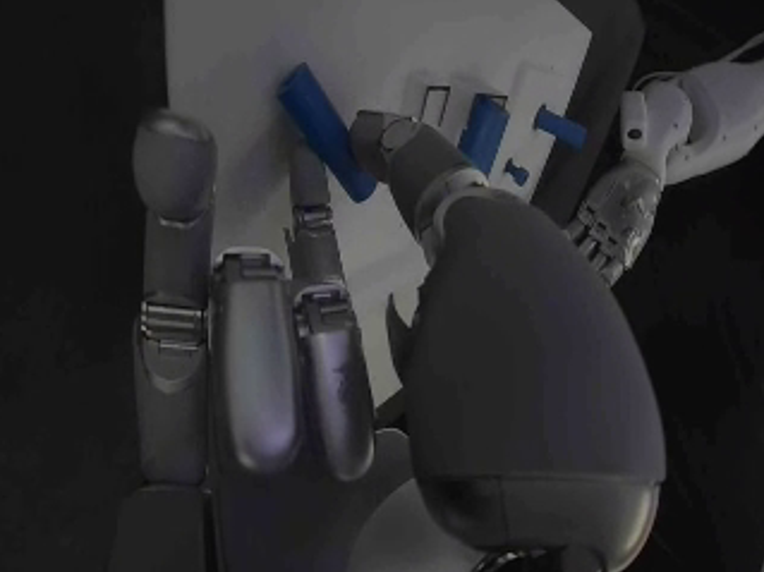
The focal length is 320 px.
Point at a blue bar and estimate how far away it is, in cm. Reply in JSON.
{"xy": [300, 94], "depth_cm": 11.2}
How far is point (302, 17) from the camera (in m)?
0.11
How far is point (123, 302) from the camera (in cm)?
11.5
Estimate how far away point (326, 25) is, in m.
0.12
